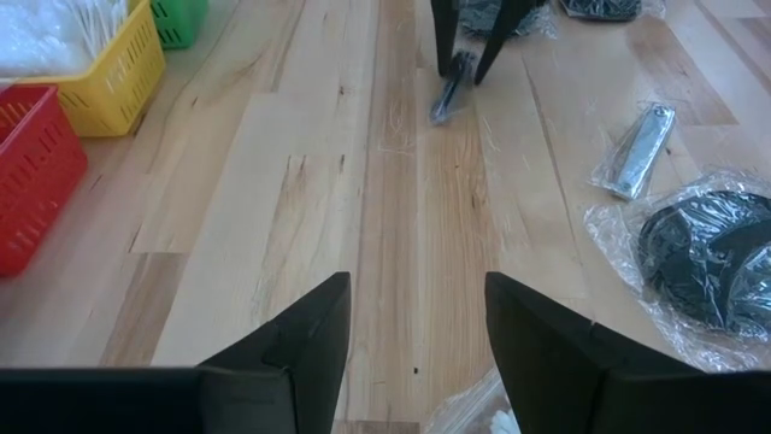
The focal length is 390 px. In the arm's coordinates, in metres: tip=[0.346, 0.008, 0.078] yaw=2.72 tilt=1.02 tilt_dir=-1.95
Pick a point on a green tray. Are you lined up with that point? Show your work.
Green tray: pixel (177, 17)
Going straight down, the gripper lands at: (425, 381)
Offset right in the picture ≈ -0.194 m
Offset up in the picture ≈ 0.290 m
Picture right, in the arm's axes = (cos(yaw), sin(yaw)) = (cos(2.72), sin(2.72)) = (-0.912, 0.409)
Picture up, in the arm's axes = (-sin(yaw), cos(yaw)) = (-0.409, -0.912)
Move = offset right × picture right + offset up × picture up = -0.194 × (-0.912, 0.409) + 0.290 × (-0.409, -0.912) = (0.058, -0.344) m
New position = tip + move = (0.346, 0.008) + (0.058, -0.344) = (0.404, -0.336) m
Distance to move = √(0.058² + (-0.344)²) = 0.349 m
Lined up (within 0.02 m)? 0.349 ≥ 0.02, so no
